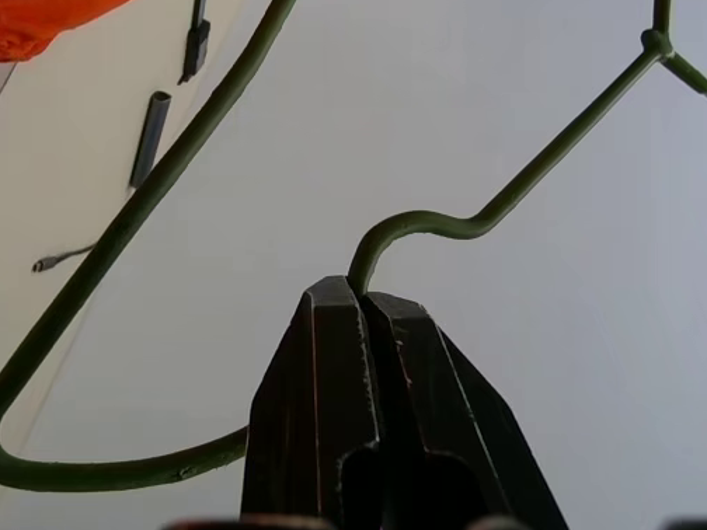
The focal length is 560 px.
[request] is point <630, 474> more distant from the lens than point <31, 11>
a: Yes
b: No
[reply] a
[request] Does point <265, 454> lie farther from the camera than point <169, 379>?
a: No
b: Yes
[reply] a
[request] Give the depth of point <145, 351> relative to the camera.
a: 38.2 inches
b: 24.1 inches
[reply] b
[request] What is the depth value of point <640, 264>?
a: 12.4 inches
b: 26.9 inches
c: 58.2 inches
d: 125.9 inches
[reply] b
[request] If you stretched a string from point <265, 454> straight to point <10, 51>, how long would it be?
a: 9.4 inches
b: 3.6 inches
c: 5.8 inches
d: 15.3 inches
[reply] a
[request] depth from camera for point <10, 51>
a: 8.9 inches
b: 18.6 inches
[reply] a
